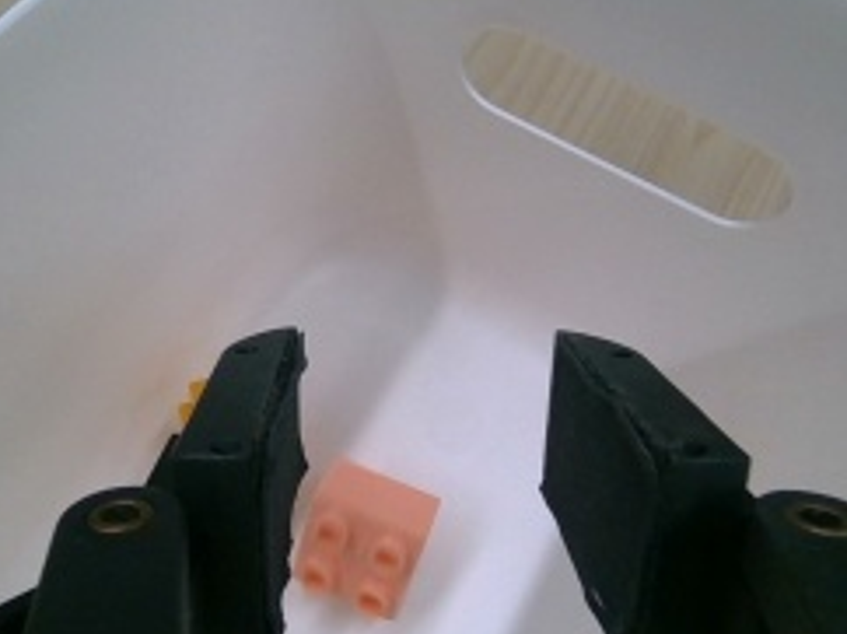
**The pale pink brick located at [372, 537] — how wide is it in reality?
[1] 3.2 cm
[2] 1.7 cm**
[1]

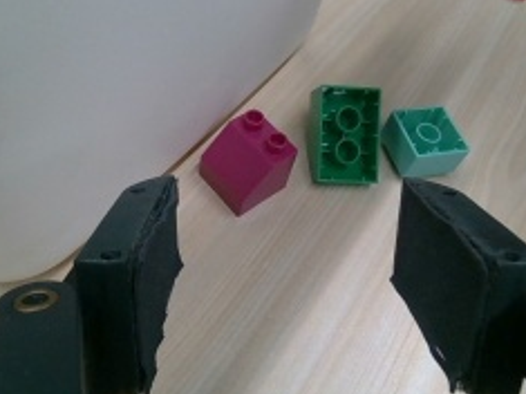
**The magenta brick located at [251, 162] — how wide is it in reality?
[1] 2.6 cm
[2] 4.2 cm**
[2]

